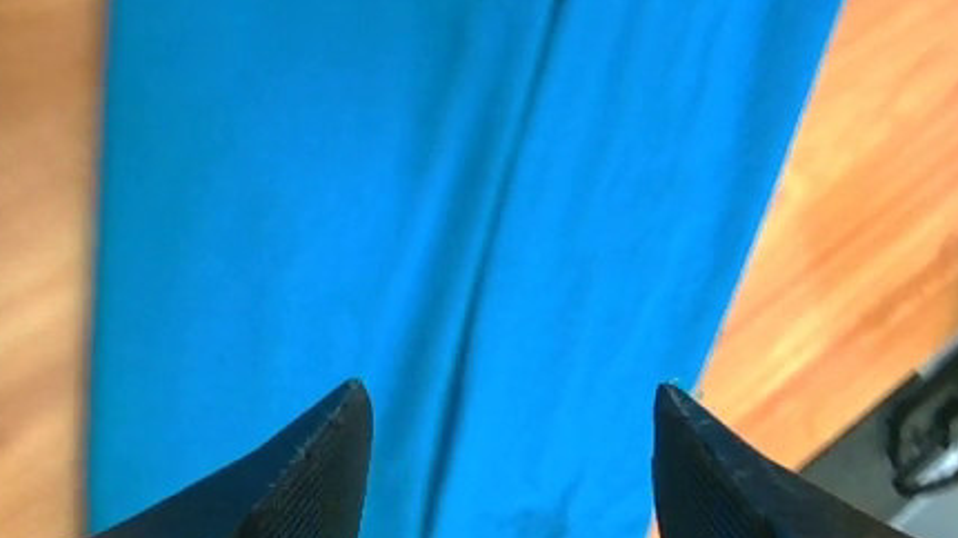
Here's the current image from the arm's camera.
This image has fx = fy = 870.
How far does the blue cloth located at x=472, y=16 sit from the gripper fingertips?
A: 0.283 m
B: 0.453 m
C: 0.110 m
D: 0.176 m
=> C
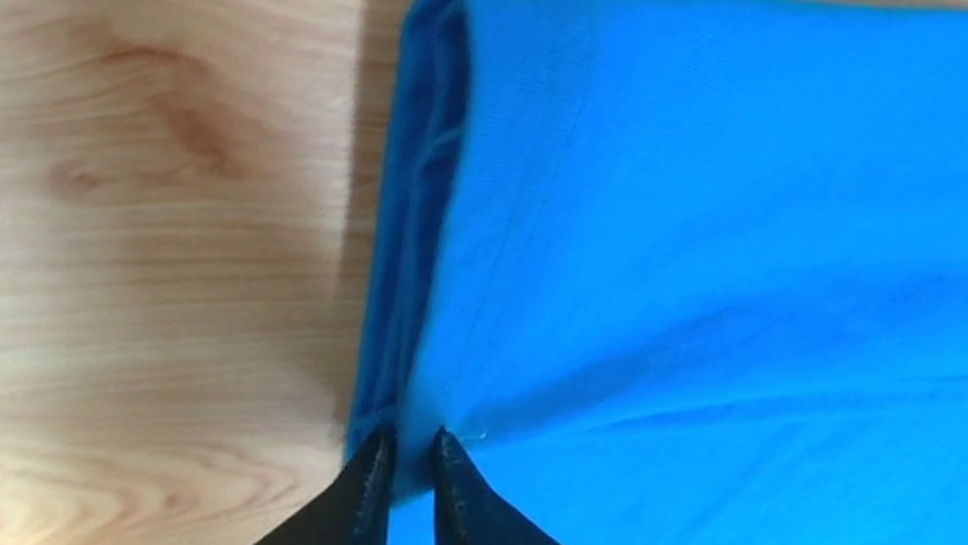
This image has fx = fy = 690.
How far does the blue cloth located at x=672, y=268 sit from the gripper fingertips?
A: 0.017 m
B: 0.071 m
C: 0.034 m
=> B
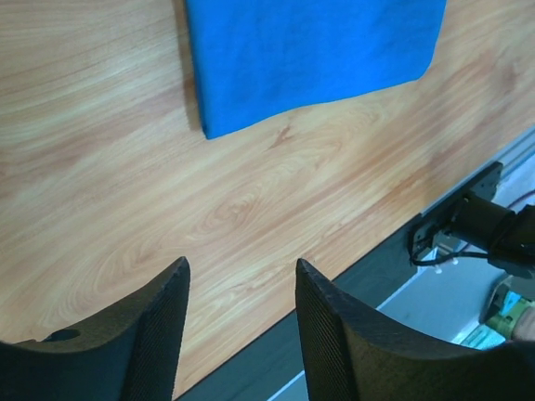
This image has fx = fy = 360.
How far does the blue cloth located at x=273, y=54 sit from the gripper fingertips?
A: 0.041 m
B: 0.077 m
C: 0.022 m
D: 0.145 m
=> D
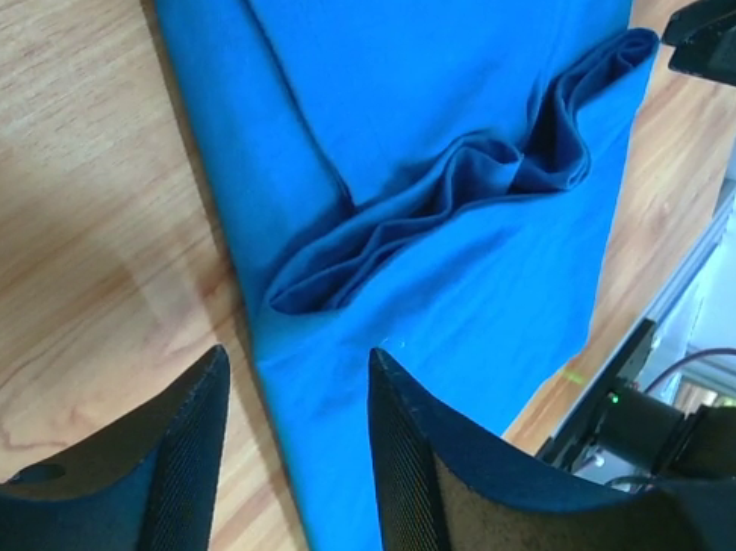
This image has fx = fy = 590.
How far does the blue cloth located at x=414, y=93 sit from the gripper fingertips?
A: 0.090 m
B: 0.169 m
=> A
